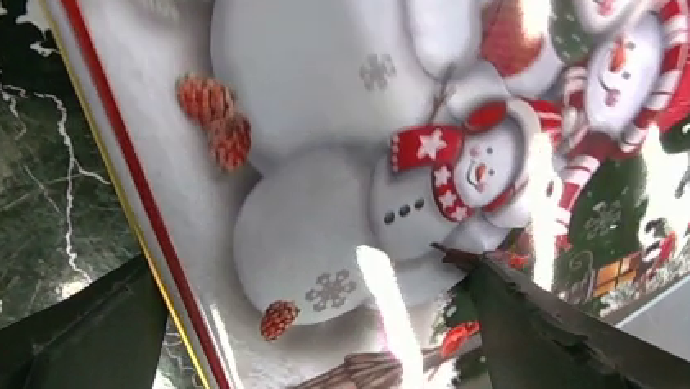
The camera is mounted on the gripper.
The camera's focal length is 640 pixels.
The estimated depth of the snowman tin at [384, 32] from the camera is 0.11 m.
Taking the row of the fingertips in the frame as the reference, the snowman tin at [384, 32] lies above it.
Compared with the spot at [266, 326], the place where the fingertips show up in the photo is higher.
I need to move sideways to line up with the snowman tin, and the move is 0.01 m to the right.
